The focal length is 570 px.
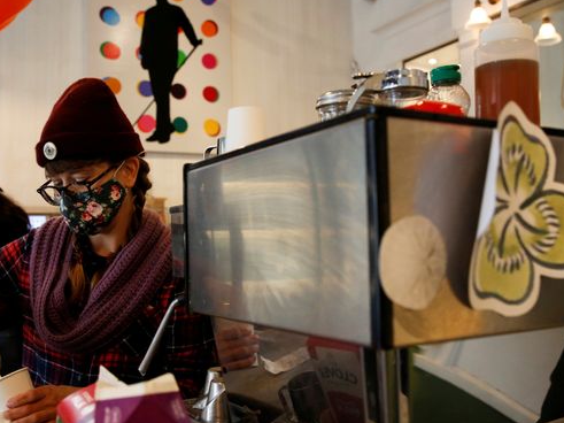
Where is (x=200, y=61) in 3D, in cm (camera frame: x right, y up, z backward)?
(-58, 106, -399)

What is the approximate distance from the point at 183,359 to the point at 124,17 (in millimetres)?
3141

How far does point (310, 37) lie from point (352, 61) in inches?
15.8

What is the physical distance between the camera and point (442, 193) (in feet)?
1.71

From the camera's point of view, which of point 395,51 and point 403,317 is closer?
point 403,317

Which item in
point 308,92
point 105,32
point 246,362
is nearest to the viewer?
point 246,362

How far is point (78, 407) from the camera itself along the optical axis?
0.51 meters

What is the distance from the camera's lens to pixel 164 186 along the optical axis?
12.8 feet

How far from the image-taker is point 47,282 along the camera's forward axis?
4.25ft

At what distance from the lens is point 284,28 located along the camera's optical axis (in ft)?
14.5

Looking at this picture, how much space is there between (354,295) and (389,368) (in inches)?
2.9

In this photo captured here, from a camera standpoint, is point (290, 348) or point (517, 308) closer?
point (517, 308)

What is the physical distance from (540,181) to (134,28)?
3683mm

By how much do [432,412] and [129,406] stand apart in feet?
1.31

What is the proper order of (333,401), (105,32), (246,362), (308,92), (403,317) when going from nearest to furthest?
(403,317) → (333,401) → (246,362) → (105,32) → (308,92)

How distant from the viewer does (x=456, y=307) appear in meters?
0.52

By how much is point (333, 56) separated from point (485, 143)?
13.9 feet

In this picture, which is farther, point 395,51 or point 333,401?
point 395,51

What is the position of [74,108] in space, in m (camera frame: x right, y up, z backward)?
(-0.45, 0.22, -1.21)

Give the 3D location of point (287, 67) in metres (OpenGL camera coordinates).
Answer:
(0.04, 1.11, -4.40)

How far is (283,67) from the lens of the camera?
4381mm

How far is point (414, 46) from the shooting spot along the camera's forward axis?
404 centimetres

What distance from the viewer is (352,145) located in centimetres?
50
